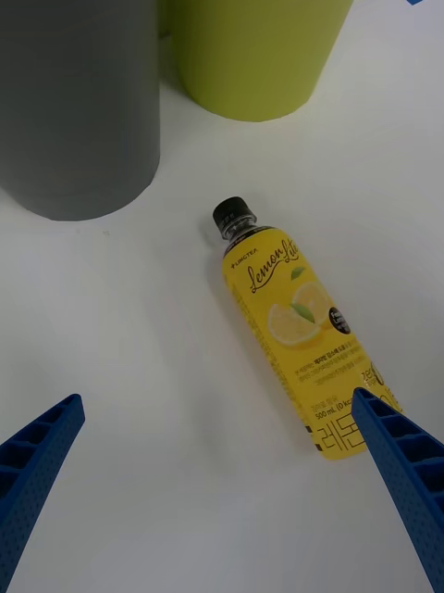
The distance from the camera to point (19, 87) comes out to eight inches.
In camera coordinates, point (228, 525) has a depth of ten inches.
The distance from the camera to point (346, 368) comes out to nine inches.
Seen from the camera, point (416, 238) lies at a depth of thirteen inches.
The distance from the camera to point (318, 307) is ten inches.
Out of point (53, 184) and point (427, 143), closest to the camera is point (53, 184).
Measured point to point, point (53, 184) and point (427, 143) are fifteen inches apart.
